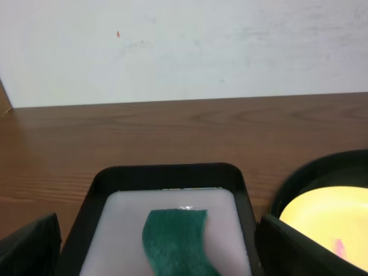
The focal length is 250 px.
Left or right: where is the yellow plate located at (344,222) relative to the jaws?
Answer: right
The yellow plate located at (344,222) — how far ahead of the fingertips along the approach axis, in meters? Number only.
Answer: 0.130
